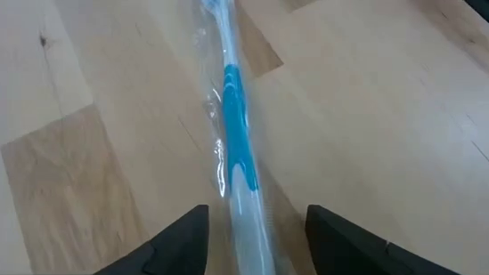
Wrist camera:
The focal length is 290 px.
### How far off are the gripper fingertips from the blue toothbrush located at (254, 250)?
The fingertips are 14 millimeters from the blue toothbrush located at (254, 250).

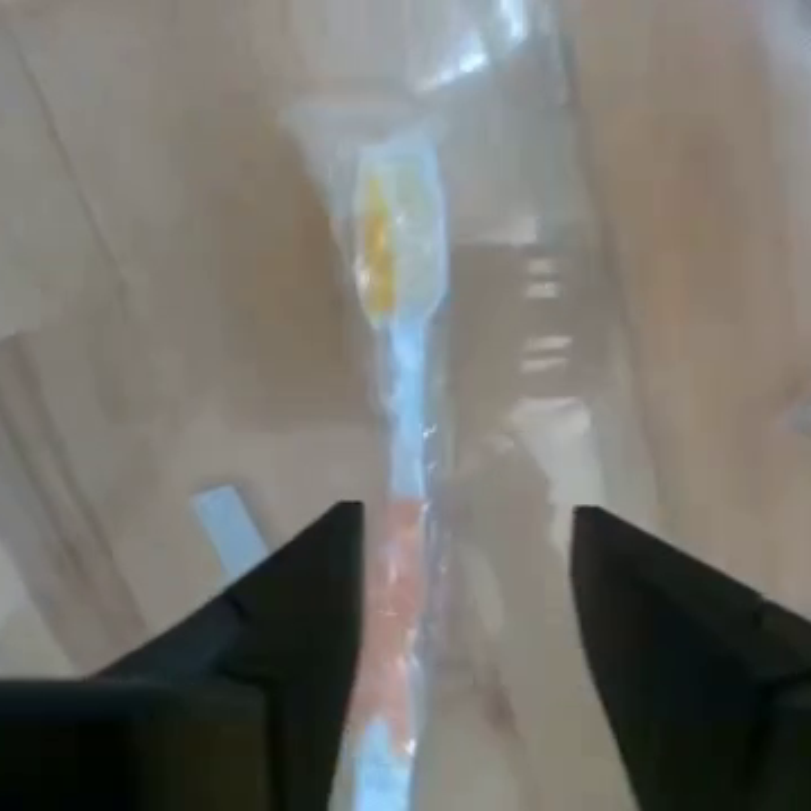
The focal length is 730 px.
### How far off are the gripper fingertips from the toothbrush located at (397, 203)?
The fingertips are 61 millimeters from the toothbrush located at (397, 203).

